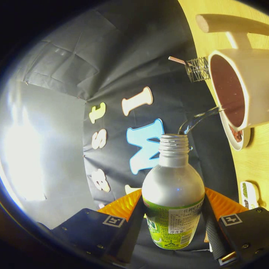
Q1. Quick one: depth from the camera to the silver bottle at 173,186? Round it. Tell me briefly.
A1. Maybe 9 cm.

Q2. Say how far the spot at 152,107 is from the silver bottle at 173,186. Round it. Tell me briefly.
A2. About 74 cm, straight-line.

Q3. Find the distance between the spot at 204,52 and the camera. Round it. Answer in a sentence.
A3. It's about 30 cm away.

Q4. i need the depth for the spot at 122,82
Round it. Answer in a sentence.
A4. I'd say 104 cm.

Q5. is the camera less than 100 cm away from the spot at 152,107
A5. yes

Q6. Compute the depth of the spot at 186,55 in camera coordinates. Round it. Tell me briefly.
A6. 65 cm, roughly.

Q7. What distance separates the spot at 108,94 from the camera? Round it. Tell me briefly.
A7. 117 cm from the camera.

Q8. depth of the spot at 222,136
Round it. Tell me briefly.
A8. 49 cm.

